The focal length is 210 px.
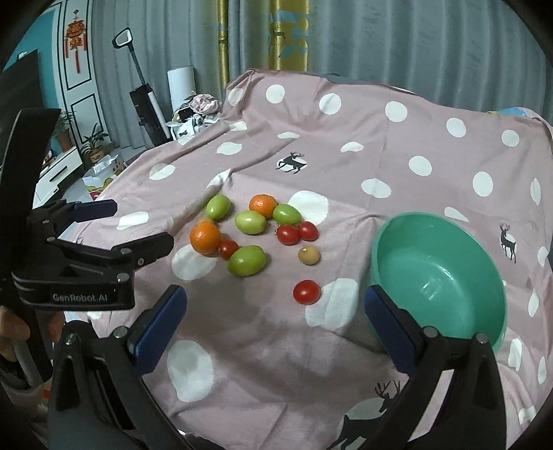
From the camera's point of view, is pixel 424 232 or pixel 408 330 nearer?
pixel 408 330

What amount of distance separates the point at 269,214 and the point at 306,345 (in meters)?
0.21

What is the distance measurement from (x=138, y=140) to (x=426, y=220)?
224.9cm

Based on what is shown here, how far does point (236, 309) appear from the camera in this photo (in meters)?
0.23

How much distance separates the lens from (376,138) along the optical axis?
521 mm

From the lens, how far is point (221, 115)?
0.69m

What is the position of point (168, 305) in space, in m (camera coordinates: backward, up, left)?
(-0.084, -0.036, 0.051)

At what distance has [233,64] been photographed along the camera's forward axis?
34.40 inches

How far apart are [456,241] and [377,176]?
25.2cm

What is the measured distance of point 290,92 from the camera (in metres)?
0.59

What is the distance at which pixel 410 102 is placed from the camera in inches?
18.20

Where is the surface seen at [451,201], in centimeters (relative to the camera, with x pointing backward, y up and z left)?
(-37.9, 6.0, -41.5)

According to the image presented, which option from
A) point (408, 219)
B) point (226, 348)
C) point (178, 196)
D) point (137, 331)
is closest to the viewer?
point (137, 331)

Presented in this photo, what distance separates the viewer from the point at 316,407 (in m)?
0.15

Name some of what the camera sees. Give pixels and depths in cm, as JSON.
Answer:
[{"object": "lone tomato", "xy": [307, 291], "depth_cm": 23.0}, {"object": "green bowl", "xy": [438, 277], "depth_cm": 24.8}]

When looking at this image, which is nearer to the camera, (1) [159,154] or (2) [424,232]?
(2) [424,232]

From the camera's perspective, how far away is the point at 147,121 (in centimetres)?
112.8

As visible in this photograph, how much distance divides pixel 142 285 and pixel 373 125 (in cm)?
65.7
